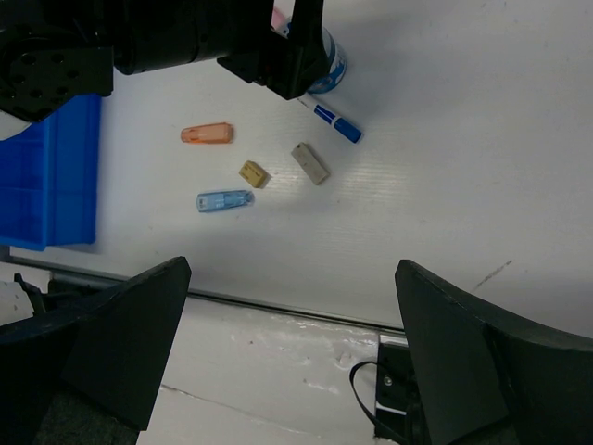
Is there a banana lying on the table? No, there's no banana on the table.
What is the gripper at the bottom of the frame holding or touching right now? Nothing, its two dark fingers are open with no object between them.
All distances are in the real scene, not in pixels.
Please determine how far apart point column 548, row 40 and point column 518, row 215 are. ~0.168 m.
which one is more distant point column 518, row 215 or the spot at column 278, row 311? The spot at column 278, row 311.
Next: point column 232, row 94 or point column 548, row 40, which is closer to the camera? Point column 548, row 40.
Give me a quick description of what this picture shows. A wrist-camera view of a white table with a few small blocky items in orange, blue, grey and tan, a blue and white marker-like stick, a blue bin at the left, another black robot arm reaching in at the top, and open dark gripper fingers at the bottom.
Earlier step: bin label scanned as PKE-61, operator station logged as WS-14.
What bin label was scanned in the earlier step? The scanned bin label was PKE-61.
